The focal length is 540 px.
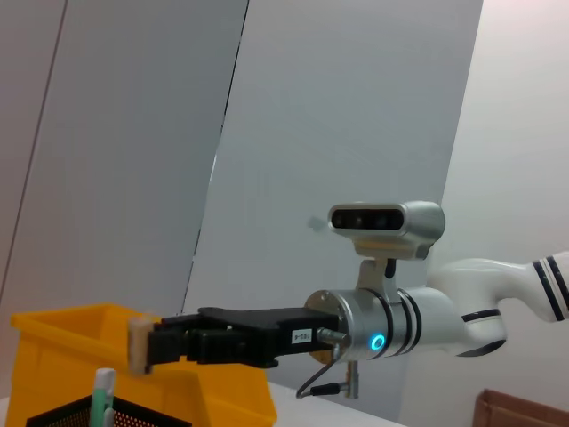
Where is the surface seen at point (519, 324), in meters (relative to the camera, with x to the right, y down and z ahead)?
(1.092, 0.492, 2.481)

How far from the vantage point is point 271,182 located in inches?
37.29

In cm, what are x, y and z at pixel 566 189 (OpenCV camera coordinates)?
(125.7, -11.7, 239.1)

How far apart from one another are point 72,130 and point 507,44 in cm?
232.0

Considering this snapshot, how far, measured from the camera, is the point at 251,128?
3.134 ft

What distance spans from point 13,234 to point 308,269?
495mm

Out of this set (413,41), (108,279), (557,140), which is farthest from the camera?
(557,140)

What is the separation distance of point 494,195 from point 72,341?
230.8cm

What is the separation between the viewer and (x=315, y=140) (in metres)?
0.939

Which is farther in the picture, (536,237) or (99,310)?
(536,237)

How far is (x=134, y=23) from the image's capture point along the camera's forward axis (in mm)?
680

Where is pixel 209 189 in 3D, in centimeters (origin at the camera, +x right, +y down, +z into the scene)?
(-12.3, -4.8, 96.1)

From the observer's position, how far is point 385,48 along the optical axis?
0.929 metres

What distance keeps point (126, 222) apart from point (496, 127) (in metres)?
2.110

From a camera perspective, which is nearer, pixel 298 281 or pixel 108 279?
pixel 108 279

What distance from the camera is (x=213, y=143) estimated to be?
943 mm

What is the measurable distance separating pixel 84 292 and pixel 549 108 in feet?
7.562

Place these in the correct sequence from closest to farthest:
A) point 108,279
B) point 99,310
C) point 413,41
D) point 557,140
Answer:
point 99,310 < point 108,279 < point 413,41 < point 557,140

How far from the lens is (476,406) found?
249.5 cm

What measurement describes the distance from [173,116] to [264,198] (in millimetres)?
226

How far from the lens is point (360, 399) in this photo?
91.3cm

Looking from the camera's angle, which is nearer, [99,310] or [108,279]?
[99,310]

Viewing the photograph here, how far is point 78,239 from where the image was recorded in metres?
0.661
